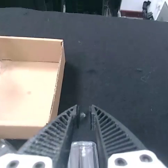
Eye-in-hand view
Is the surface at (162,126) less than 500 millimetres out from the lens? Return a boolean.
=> True
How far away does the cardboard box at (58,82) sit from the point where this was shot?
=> It's roughly 224 millimetres from the lens.
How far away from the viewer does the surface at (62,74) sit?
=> About 268 millimetres from the camera.
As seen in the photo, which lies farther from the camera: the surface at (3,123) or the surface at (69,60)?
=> The surface at (69,60) is further.
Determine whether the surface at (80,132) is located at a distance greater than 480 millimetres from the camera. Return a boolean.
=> False
